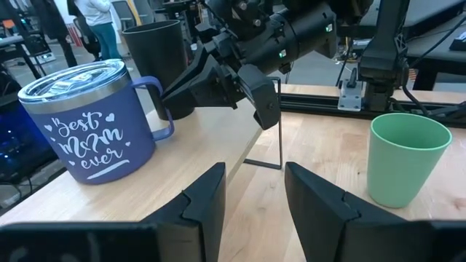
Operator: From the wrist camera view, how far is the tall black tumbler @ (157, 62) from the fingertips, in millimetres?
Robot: roughly 246 millimetres
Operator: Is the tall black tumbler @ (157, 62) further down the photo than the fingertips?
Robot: no
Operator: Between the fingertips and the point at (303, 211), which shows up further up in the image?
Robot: the fingertips
